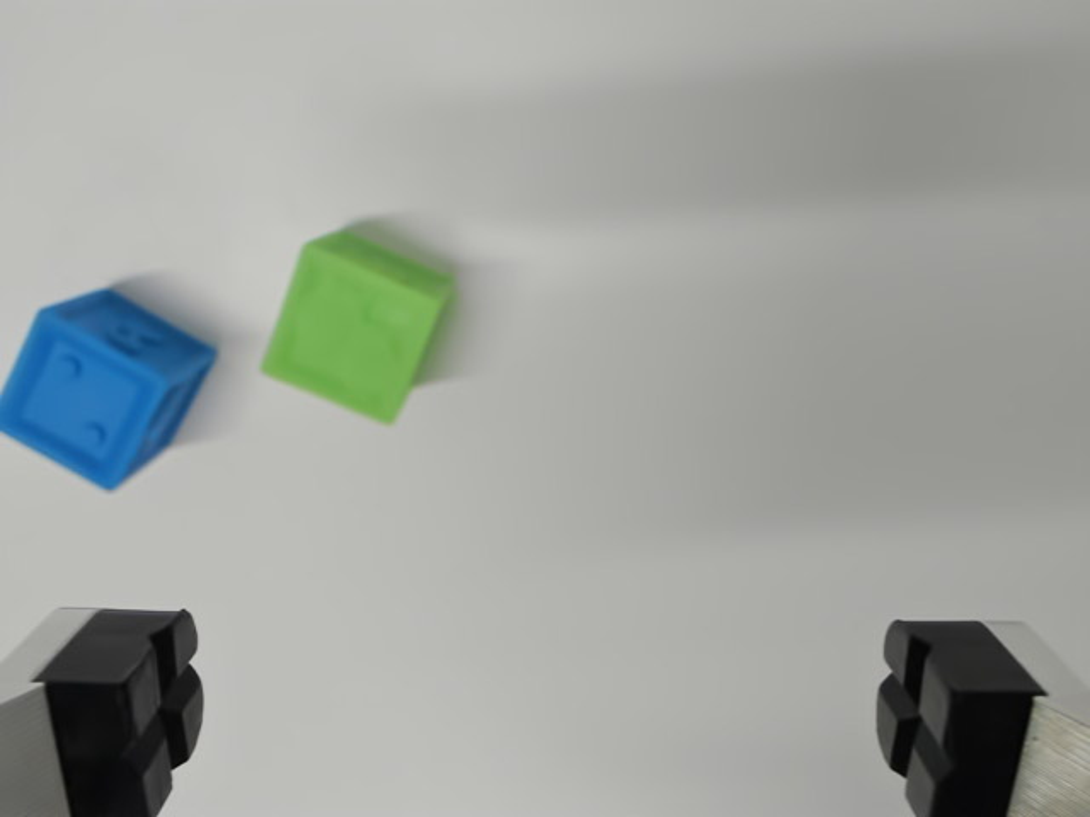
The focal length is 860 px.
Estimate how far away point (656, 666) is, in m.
0.429
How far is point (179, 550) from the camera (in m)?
0.411
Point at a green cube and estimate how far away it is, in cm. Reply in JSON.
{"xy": [361, 314], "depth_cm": 32.7}
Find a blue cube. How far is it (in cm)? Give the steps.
Position in the image: (104, 383)
Edge pixels: (26, 343), (178, 428)
Size in the image = √((178 - 26)² + (428 - 343)²) = 174 px
Real size ≈ 6.8 cm
Distance from the camera = focal length × real size / size in the image = 860 × 6.8 / 174 = 33.6 cm
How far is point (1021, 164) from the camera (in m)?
0.362
